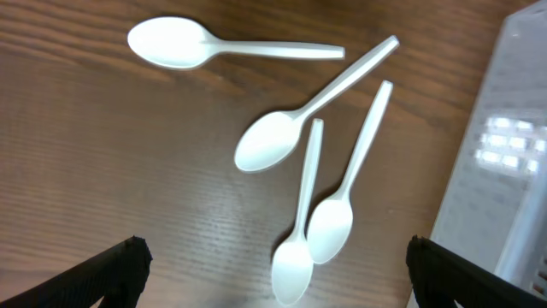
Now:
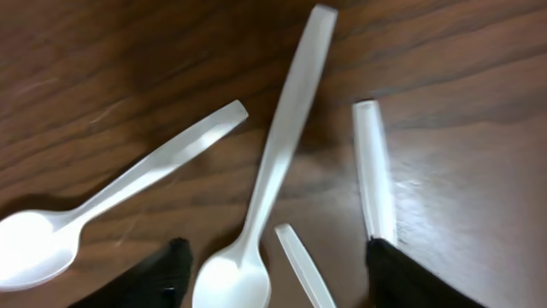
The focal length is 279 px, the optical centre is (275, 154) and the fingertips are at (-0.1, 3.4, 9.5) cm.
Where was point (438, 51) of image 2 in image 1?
[422, 81]
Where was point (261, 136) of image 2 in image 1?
[341, 69]
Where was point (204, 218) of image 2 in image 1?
[284, 91]
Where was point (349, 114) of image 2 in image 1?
[380, 83]
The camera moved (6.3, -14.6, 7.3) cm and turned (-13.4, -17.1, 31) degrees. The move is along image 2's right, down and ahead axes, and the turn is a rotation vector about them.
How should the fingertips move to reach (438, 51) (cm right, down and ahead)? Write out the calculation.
Same point in image 1: (422, 81)
Lens distortion: small
Without the rotation = (422, 81) rotated by (13.4, 17.1, -31) degrees = (472, -142)
Disparity in y = -142 - 51 = -193 px
Pixels from centre = -142 - 154 = -296 px
Depth = (focal length * move down - pixels from centre * move ahead) / disparity = (279 * (-14.6) - (-296) * 7.3) / (-193) = (-4073.4 - (-2160.8)) / (-193) = -1912.6 / (-193) = 9.9 cm
Right of the camera = (x - centre x) * depth / focal length = (438 - 275) * 9.9 / 279 = 5.8 cm
Down from the camera = (y - centre y) * depth / focal length = (51 - 154) * 9.9 / 279 = -3.7 cm
From the fingertips = (right, down, depth) - fingertips = (5.8, -3.7, 9.9) - (-0.1, 3.4, 9.5) = (5.9, -7.1, 0.4) cm
Between the fingers? no
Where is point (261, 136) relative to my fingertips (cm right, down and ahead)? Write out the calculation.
Same point in image 1: (341, 69)
Lens distortion: small
Without the rotation = (341, 69) rotated by (13.4, 17.1, -31) degrees = (360, -74)
Disparity in y = -74 - 136 = -210 px
Pixels from centre = -74 - 154 = -228 px
Depth = (focal length * move down - pixels from centre * move ahead) / disparity = (279 * (-14.6) - (-228) * 7.3) / (-210) = (-4073.4 - (-1664.4)) / (-210) = -2409 / (-210) = 11.5 cm
Right of the camera = (x - centre x) * depth / focal length = (261 - 275) * 11.5 / 279 = -0.6 cm
Down from the camera = (y - centre y) * depth / focal length = (136 - 154) * 11.5 / 279 = -0.7 cm
From the fingertips = (right, down, depth) - fingertips = (-0.6, -0.7, 11.5) - (-0.1, 3.4, 9.5) = (-0.5, -4.1, 2.0) cm
Between the fingers? no
